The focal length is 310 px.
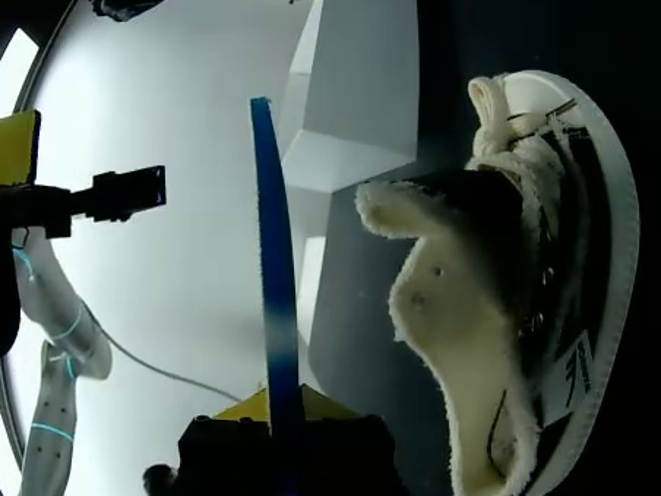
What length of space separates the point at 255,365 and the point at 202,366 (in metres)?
0.276

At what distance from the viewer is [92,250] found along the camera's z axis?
1251mm

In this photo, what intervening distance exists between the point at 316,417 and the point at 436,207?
7.3 cm

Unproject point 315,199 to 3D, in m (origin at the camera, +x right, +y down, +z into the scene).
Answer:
(-0.073, -0.237, 1.507)

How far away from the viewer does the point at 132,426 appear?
123.9 centimetres

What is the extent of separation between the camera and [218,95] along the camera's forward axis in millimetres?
1410

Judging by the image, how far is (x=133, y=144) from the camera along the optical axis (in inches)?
51.23

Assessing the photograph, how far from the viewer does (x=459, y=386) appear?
0.149 meters

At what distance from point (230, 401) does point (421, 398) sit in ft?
4.777

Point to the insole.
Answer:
(271,299)

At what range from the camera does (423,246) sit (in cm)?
15.9

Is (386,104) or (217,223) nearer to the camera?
(386,104)

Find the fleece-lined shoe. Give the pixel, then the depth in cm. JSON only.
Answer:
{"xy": [522, 328], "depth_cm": 8.3}

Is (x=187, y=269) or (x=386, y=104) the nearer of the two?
(x=386, y=104)

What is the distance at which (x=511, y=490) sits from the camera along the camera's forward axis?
101mm

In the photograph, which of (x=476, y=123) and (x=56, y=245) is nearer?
(x=476, y=123)

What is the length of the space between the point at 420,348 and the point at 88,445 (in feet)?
6.793

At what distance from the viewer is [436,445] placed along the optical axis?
22.4cm

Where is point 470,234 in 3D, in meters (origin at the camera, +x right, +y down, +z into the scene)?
(0.042, -0.005, 0.087)
